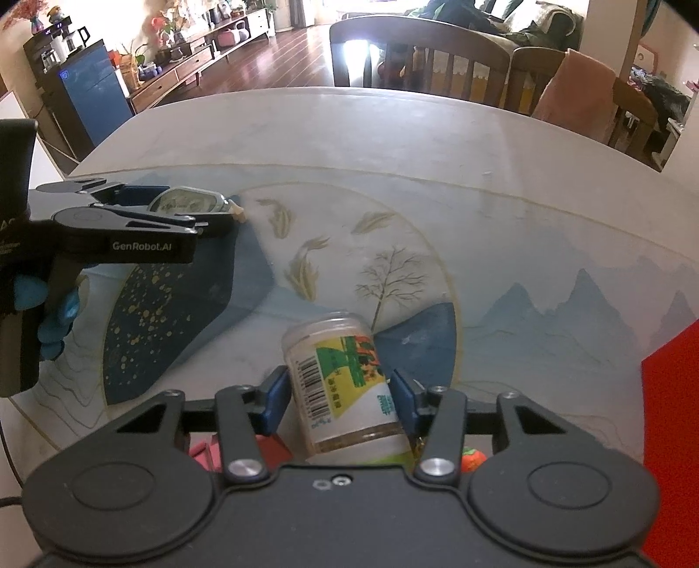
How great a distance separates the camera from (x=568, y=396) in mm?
151

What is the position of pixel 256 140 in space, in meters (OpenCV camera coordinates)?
(-0.087, -0.160, 0.296)

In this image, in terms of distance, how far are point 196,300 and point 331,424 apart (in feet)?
0.452

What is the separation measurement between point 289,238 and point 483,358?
148 mm

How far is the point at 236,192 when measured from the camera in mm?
254

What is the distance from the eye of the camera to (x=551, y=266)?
0.197 metres

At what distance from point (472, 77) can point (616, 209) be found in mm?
568

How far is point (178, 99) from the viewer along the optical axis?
208.8 centimetres

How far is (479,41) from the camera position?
49.7cm

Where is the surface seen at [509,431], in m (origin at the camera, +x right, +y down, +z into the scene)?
(0.040, 0.032, 0.066)

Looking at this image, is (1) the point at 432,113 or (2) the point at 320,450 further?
(1) the point at 432,113

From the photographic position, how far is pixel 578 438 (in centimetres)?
5.6

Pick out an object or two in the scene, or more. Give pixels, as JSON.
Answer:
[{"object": "clear plastic jar", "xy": [340, 380]}]

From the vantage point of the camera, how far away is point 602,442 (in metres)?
0.132

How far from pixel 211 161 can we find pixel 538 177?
31.4cm

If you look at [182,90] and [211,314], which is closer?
[211,314]

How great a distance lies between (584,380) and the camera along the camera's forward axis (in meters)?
0.154
